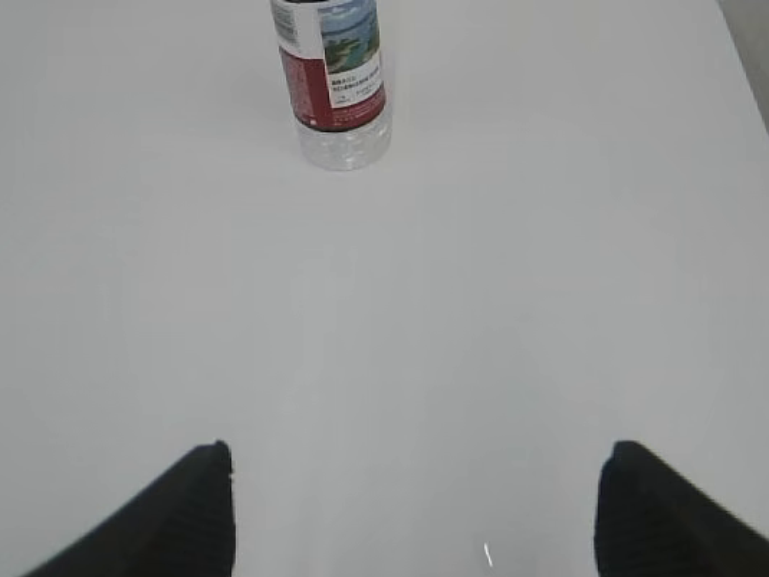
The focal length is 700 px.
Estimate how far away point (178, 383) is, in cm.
38.5
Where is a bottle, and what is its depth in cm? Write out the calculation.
Position in the image: (327, 36)
Endpoints: (288, 87), (381, 76)
Apparent span = sqrt((381 - 288)**2 + (87 - 76)**2) = 94 px
True span ~ 5.8 cm
Depth = focal length * true span / apparent span = 700 * 5.8 / 94 = 43.2 cm
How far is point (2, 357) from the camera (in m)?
0.398
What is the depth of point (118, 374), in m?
0.389
